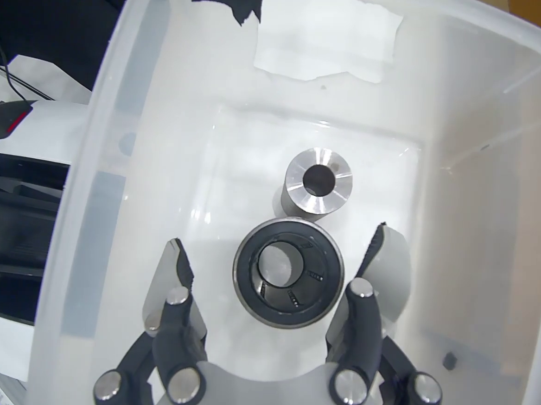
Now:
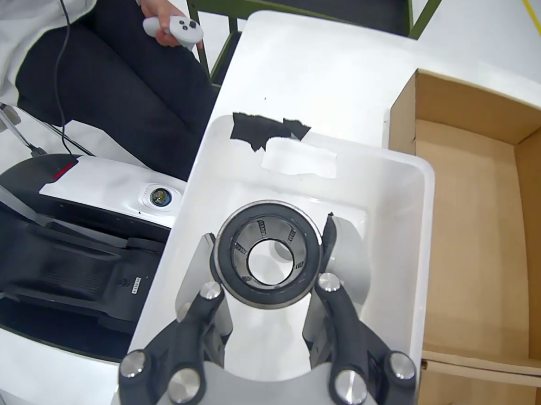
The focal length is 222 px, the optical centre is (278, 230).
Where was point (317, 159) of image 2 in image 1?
[359, 35]
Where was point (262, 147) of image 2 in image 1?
[253, 13]
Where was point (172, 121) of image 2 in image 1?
hidden
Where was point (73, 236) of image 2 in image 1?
[41, 200]
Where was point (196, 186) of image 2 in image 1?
[121, 80]
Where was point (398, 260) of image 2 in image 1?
[498, 220]
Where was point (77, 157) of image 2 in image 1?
[32, 103]
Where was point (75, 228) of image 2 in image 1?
[46, 191]
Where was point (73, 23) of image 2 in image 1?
out of view
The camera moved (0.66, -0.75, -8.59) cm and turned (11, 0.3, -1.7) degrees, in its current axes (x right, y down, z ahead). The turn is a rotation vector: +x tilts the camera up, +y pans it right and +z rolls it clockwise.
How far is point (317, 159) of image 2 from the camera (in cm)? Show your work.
In image 1: (359, 35)
Lens distortion: too large to triangulate
Depth ≈ 20.9 cm
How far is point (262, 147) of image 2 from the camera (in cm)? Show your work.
In image 1: (253, 13)
Lens distortion: too large to triangulate
Depth ≈ 20.9 cm
